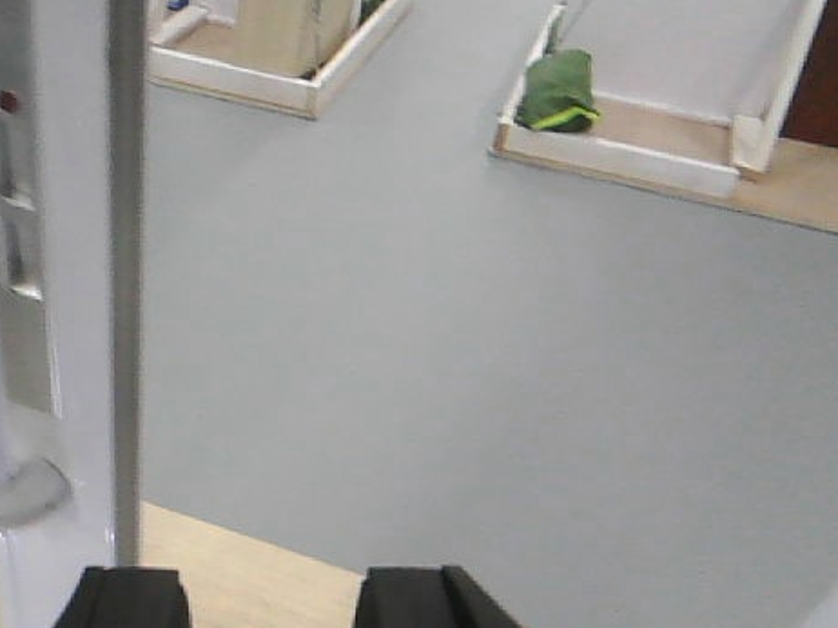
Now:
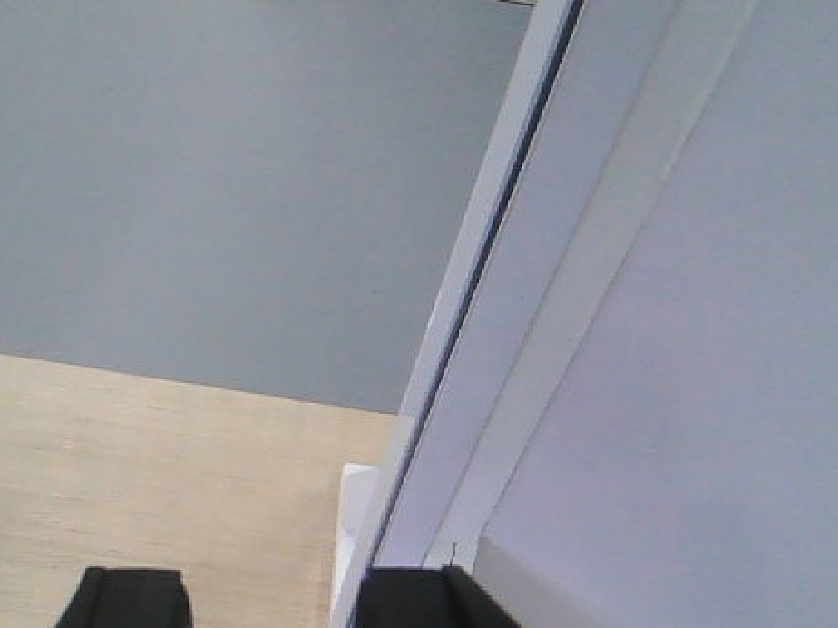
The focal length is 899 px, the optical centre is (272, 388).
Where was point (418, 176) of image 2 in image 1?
[665, 395]
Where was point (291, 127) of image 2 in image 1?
[528, 327]
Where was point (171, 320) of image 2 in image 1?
[385, 518]
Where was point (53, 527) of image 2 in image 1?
out of view
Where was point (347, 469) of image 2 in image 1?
out of view
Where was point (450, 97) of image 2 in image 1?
[705, 313]
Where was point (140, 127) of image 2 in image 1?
[374, 312]
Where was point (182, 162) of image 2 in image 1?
[412, 351]
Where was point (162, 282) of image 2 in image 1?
[379, 475]
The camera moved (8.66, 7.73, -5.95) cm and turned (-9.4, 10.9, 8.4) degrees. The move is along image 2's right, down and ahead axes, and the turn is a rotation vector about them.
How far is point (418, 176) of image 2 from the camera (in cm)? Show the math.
Same point in image 1: (665, 395)
Lens distortion: small
Without the rotation = (665, 395) rotated by (9.4, -10.9, -8.4) degrees = (466, 207)
Shift in x = 466 − 418 = 48 px
Pixels from centre = 466 − 272 = 194 px
Depth = (focal length × move right − pixels from centre × move ahead) ÷ shift = (899 × 8.66 − 194 × (-5.95)) ÷ 48 = (7785.34 − (-1154.3)) ÷ 48 = 8939.64 ÷ 48 = 186.2 cm
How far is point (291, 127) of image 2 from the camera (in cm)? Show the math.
Same point in image 1: (528, 327)
Lens distortion: small
Without the rotation = (528, 327) rotated by (9.4, -10.9, -8.4) degrees = (333, 156)
Shift in x = 333 − 291 = 42 px
Pixels from centre = 333 − 272 = 61 px
Depth = (focal length × move right − pixels from centre × move ahead) ÷ shift = (899 × 8.66 − 61 × (-5.95)) ÷ 42 = (7785.34 − (-362.95)) ÷ 42 = 8148.29 ÷ 42 = 194.0 cm
